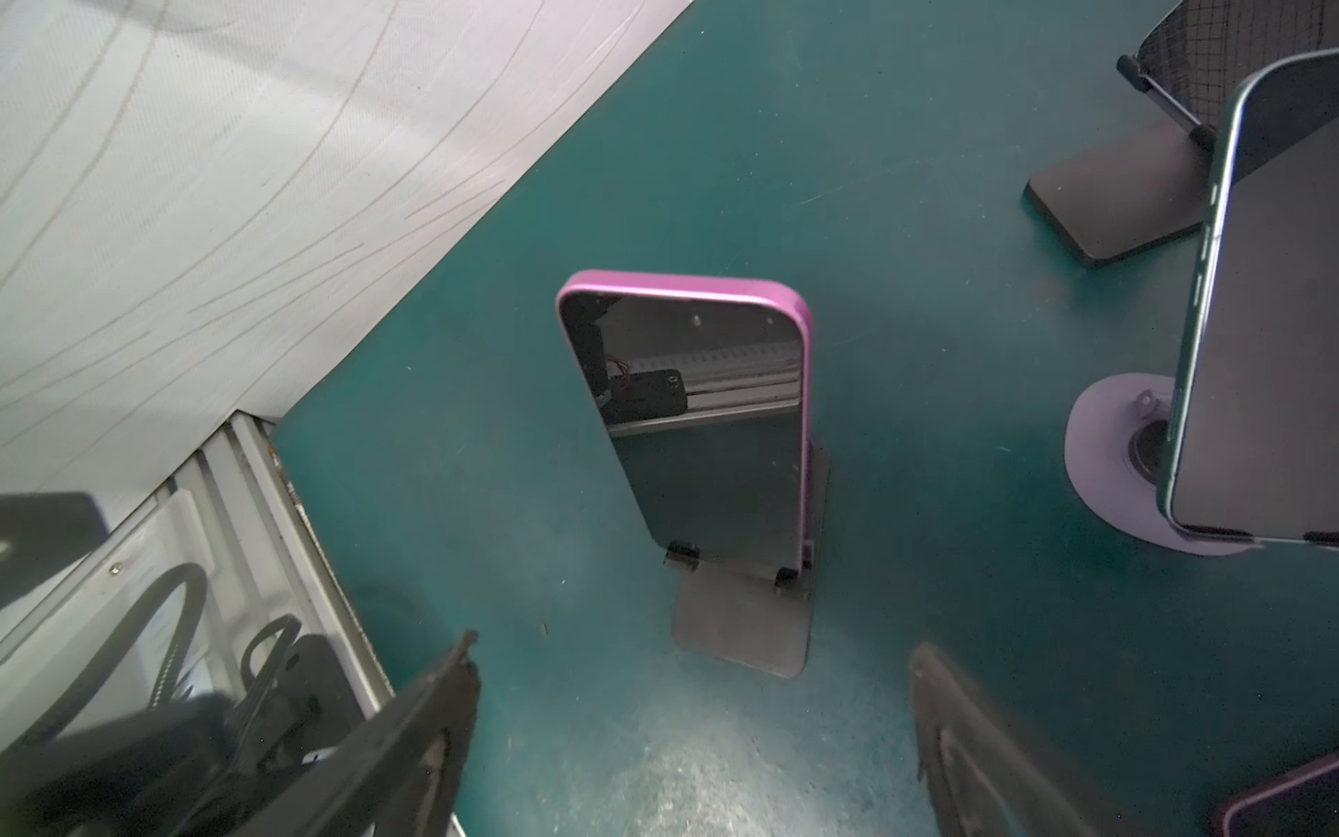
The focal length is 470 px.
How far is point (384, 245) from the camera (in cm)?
42.4
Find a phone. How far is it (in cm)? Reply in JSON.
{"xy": [1215, 475], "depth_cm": 17.0}
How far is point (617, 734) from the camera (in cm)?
24.4
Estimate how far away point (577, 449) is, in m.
0.315
